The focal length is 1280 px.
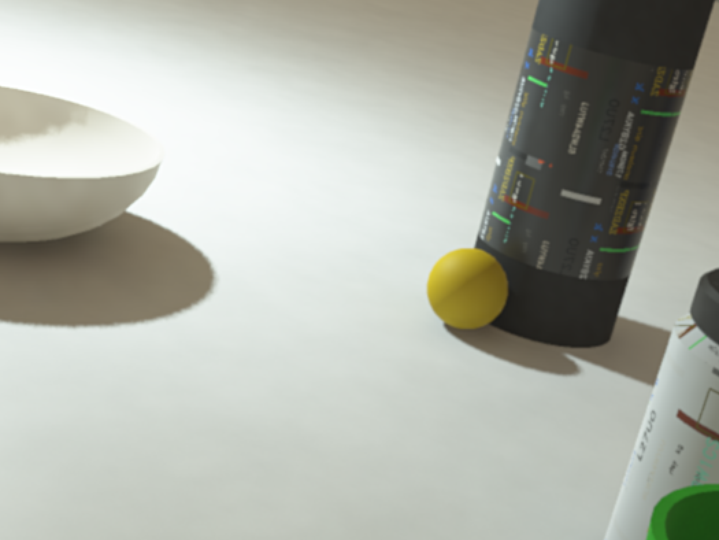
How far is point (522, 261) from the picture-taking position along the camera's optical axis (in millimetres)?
675

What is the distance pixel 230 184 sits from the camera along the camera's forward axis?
2.754ft

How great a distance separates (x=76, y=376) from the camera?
52.5cm

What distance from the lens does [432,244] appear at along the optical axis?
2.660 ft

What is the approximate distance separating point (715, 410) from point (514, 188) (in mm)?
285

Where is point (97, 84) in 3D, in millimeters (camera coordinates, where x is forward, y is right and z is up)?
(1023, -206, 146)

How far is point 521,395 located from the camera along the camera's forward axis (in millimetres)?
608

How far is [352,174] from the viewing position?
3.060ft

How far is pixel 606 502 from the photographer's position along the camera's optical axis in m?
0.519

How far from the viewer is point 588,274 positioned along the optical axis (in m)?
0.672

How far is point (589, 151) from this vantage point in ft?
2.130

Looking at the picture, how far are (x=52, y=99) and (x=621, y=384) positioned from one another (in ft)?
1.178

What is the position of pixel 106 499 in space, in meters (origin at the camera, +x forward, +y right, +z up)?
(0.440, -0.087, -0.079)

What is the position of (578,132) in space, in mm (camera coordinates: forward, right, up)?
(648, 111, 70)
